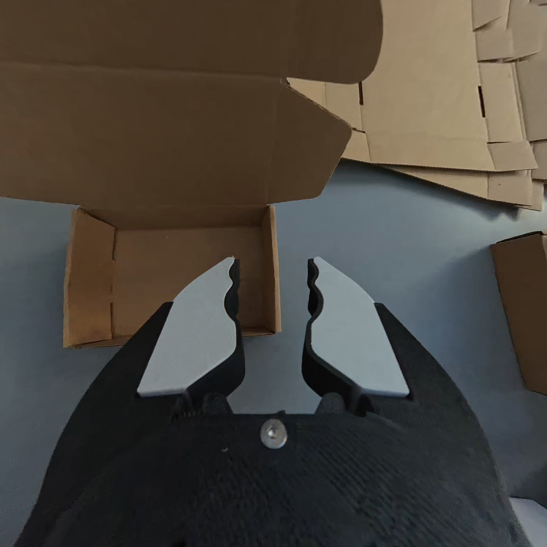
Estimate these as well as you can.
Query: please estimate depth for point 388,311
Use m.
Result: The depth is 0.088 metres.
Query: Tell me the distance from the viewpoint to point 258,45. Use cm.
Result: About 7.5 centimetres.
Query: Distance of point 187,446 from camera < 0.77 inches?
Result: No.
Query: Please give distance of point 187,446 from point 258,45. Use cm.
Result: It comes to 11.4 centimetres.
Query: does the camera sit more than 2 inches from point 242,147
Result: Yes.
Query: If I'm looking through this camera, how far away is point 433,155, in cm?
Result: Roughly 24.2 centimetres from the viewpoint.
